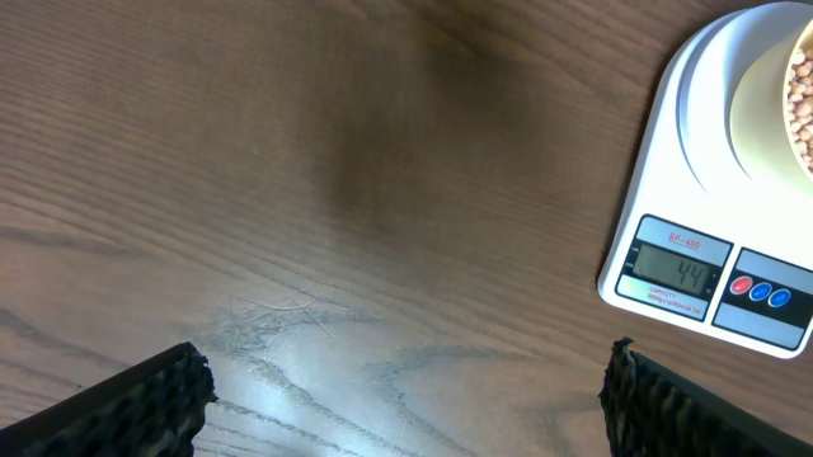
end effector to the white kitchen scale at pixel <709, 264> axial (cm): 15.8
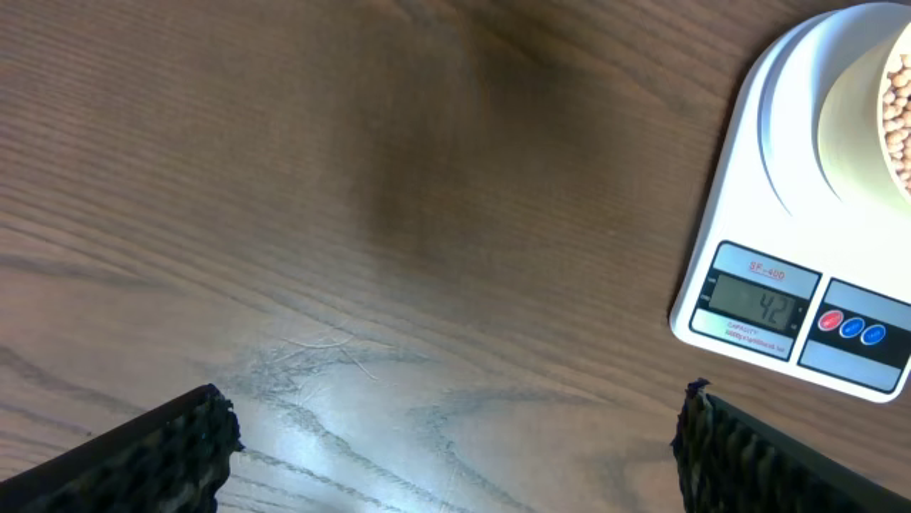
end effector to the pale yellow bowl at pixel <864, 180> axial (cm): 15.2
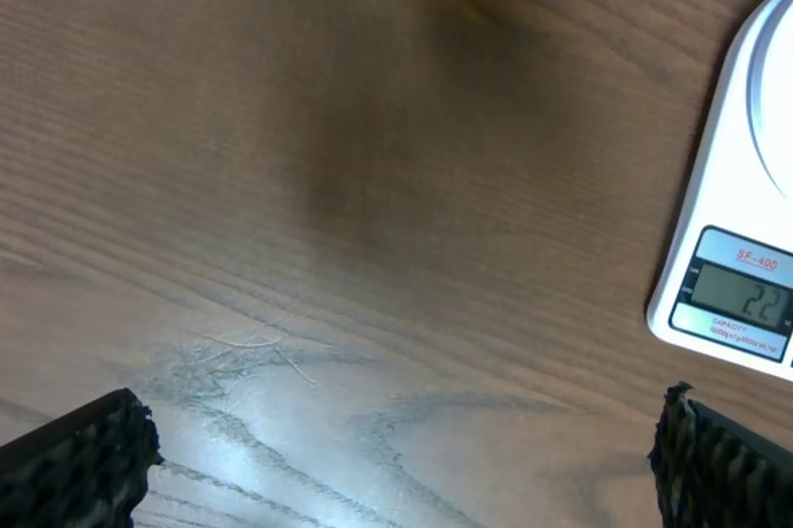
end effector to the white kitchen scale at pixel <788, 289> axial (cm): 15.8
